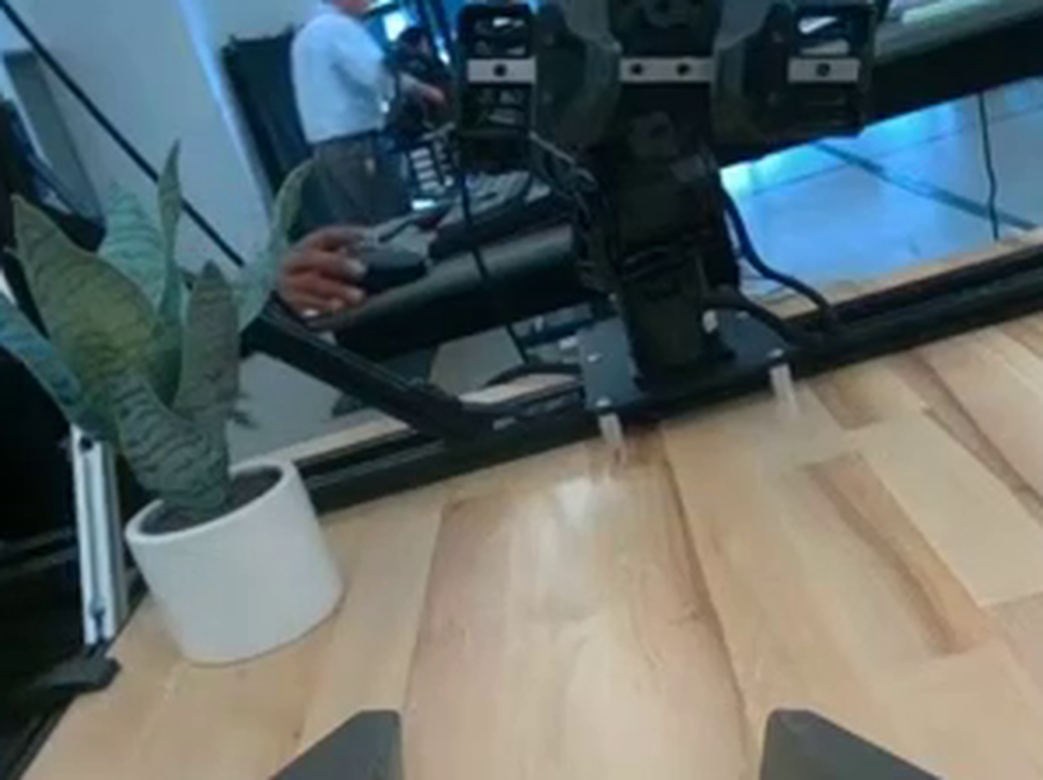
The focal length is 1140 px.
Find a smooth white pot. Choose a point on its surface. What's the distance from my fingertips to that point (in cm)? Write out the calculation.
Where the fingertips would meet: pixel (601, 742), depth ≈ 10.9 cm
Smooth white pot: pixel (239, 575), depth ≈ 55.8 cm
Forward = object depth − fingertip depth = 55.8 − 10.9 = 44.9 cm
Right of the fingertips ≈ -13.4 cm
Down from the fingertips ≈ -0.5 cm
Total distance = √(forward² + right² + down²) = √(44.9² + (-13.4)² + (-0.5)²) = 46.9 cm
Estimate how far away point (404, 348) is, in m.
1.023
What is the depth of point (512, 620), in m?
0.527
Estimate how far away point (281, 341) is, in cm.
68.9
